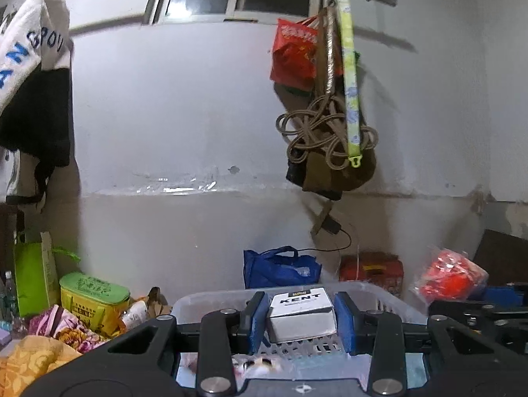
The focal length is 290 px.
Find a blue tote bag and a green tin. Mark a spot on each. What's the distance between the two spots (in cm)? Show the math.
Blue tote bag: at (279, 267), depth ≈ 95.5 cm
Green tin: at (92, 295), depth ≈ 80.6 cm
Offset in the image plane ≈ 66.2 cm
Depth offset = 95.5 - 80.6 = 14.9 cm
Total distance = √(offset in the image plane² + depth offset²) = √(66.2² + 14.9²) = 67.9 cm
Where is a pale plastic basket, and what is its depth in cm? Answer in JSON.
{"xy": [207, 301], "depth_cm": 36.0}
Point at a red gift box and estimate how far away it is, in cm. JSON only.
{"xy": [372, 269], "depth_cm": 111.7}
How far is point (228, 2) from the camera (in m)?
0.92
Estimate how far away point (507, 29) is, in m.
0.91
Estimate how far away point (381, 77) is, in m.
1.04
